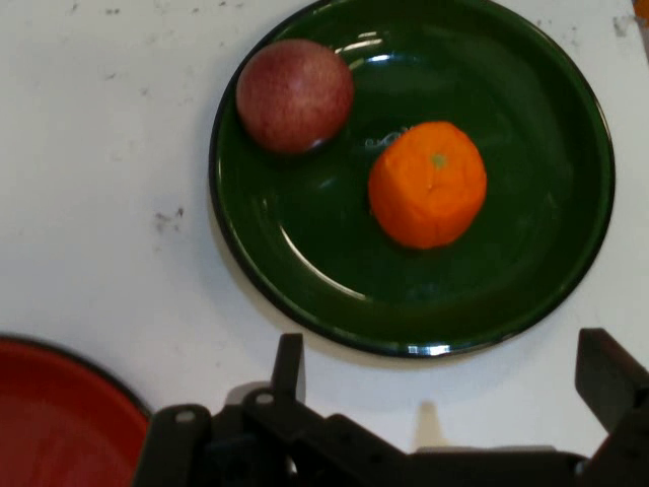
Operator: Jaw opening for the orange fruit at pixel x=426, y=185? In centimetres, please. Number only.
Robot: 6.9
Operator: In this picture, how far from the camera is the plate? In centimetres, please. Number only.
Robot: 35.6
